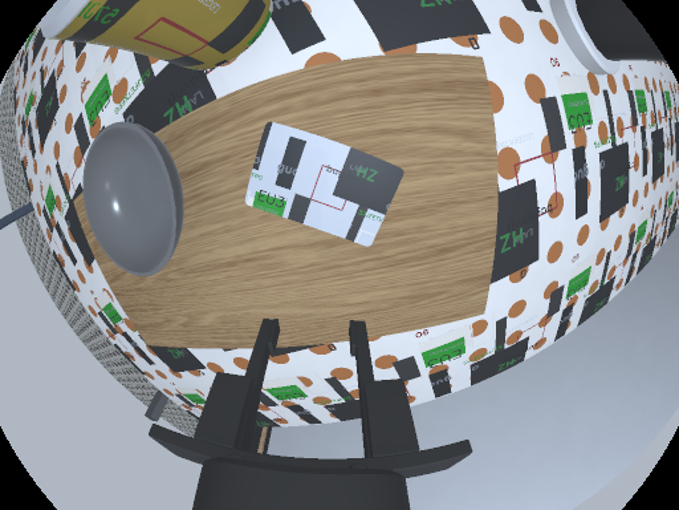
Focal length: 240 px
- Fingertips to the card, what's the distance?
- Approximately 8.1 cm.
- Fingertips to point (549,124), what's the distance?
- Approximately 21.7 cm.
- Fingertips to the bowl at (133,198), what's the distance?
- Approximately 17.0 cm.
